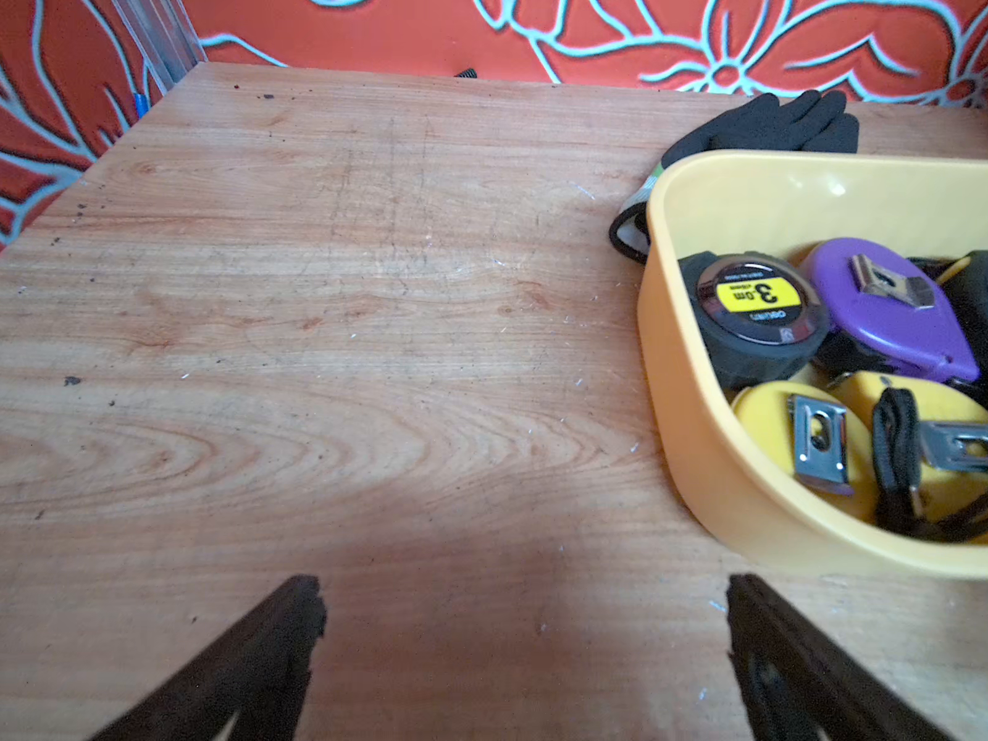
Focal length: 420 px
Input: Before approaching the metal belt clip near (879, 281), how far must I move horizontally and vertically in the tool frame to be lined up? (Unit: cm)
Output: It's 17 centimetres right and 3 centimetres up.
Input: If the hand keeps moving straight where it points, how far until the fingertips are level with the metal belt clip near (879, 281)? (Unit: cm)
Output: That'd be 12 centimetres.
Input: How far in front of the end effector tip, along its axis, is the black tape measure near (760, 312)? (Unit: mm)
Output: 99 millimetres in the pointing direction.
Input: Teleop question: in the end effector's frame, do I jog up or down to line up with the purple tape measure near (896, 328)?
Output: Move the gripper up.
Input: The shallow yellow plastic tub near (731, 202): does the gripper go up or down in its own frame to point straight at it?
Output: It's up.
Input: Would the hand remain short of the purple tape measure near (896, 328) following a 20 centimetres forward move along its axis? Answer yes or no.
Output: no
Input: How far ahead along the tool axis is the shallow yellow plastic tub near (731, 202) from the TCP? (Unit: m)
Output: Roughly 0.15 metres ahead of the tips.
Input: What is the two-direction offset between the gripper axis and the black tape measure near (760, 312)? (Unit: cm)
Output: Go 10 centimetres right and 3 centimetres up.
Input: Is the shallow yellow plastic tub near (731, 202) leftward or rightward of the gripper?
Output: Right!
